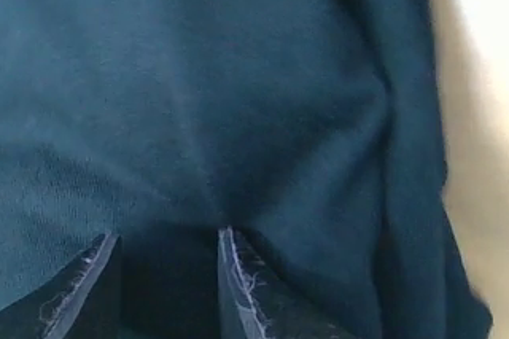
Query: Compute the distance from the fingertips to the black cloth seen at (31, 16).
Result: I estimate 6.8 cm.
